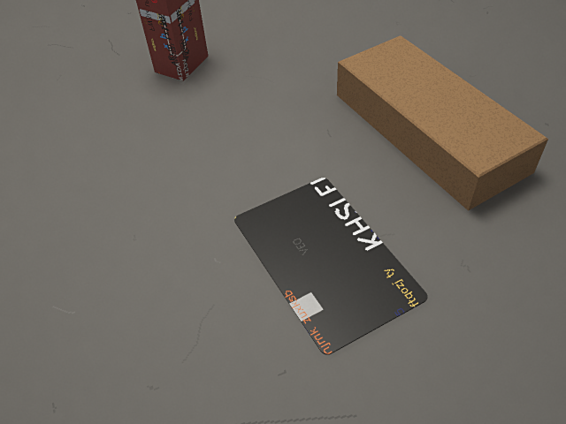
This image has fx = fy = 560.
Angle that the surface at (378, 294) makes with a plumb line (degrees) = 90
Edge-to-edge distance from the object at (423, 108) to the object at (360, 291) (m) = 0.044
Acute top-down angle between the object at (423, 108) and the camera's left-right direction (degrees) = 58
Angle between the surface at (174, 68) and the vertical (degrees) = 0
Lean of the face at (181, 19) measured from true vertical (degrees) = 0
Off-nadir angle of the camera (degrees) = 40
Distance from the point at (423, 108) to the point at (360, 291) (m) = 0.105
